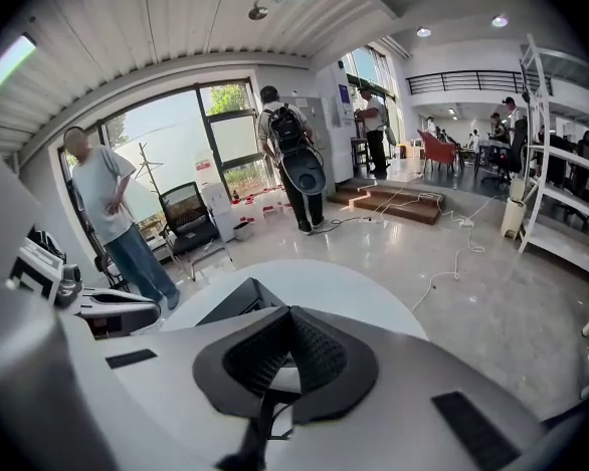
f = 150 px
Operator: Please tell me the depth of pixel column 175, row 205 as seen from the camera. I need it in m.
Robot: ~1.45m
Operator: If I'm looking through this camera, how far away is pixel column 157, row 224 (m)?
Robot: ~1.74m
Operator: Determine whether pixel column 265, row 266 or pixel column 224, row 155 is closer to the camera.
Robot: Pixel column 265, row 266
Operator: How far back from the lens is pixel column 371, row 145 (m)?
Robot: ~2.81m
